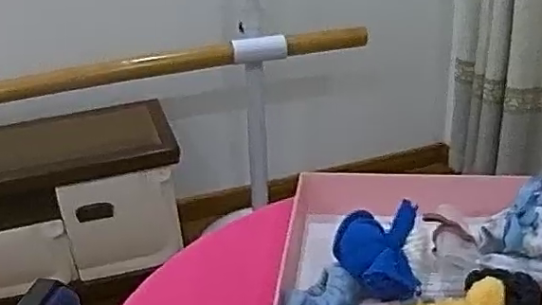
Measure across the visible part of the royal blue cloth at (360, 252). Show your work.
Real size ≈ 6.1 cm
Endpoints: (333, 253), (404, 251)
Size in pixels = √((404 - 333)² + (253 - 251)²) = 71 px
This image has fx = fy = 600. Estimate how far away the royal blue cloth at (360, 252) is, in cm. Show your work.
Distance from the camera = focal length · real size / size in pixels = 600 · 6.1 / 71 = 51.5 cm
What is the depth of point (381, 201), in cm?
62.2
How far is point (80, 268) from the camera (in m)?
1.452
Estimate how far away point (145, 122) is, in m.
1.553
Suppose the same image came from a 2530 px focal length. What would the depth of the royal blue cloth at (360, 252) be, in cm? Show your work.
Distance from the camera = focal length · real size / size in pixels = 2530 · 6.1 / 71 = 217.4 cm
